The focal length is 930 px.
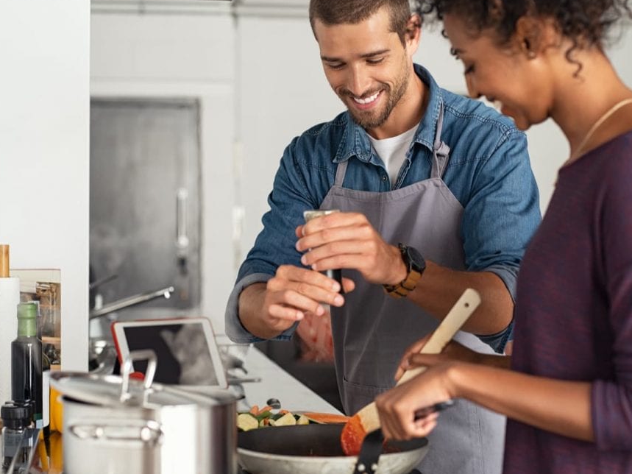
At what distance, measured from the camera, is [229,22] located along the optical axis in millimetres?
6013

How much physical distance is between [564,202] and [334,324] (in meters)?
1.19

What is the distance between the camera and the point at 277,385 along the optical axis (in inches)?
114

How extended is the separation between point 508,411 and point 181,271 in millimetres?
5162

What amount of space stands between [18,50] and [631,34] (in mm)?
5290

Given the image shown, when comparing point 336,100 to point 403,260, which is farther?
point 336,100

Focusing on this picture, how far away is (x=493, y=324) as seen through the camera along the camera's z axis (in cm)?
175

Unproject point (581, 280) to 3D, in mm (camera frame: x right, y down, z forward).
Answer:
(310, 51, 1087)

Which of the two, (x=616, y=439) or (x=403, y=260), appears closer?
(x=616, y=439)

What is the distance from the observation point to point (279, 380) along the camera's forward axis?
3003 millimetres

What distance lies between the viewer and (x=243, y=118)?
6056 millimetres

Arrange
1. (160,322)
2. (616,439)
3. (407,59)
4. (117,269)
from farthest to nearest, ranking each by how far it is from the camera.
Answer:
1. (117,269)
2. (407,59)
3. (160,322)
4. (616,439)

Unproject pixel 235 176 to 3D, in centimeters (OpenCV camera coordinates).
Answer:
(-53, -40, 607)

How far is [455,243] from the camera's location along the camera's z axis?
2026mm

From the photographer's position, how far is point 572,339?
44.0 inches

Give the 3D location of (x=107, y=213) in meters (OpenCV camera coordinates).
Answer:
(-1.37, -0.16, 6.07)

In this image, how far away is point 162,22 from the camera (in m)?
5.90

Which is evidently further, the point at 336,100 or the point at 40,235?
the point at 336,100

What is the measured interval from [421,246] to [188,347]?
72 cm

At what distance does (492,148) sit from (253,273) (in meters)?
0.58

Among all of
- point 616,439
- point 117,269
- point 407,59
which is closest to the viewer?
point 616,439

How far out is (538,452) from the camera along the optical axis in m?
1.19

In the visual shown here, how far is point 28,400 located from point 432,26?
1.07 metres
